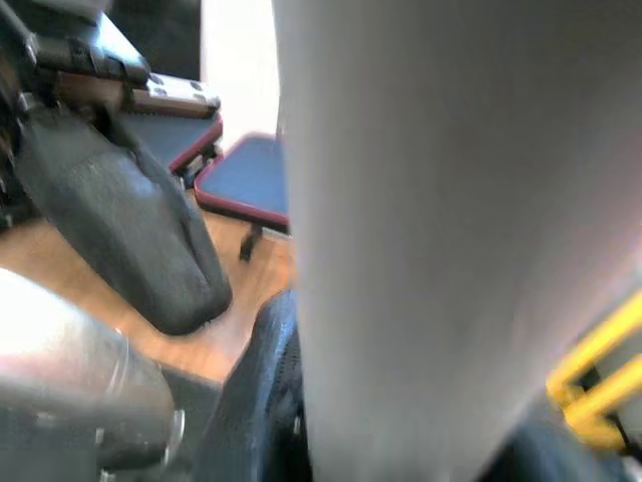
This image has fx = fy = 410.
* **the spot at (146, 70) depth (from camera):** 0.142 metres
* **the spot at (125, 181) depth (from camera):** 0.109 metres
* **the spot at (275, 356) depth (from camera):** 0.068 metres
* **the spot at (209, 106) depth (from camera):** 0.182 metres
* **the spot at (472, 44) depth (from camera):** 0.039 metres
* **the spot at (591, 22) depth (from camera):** 0.037 metres
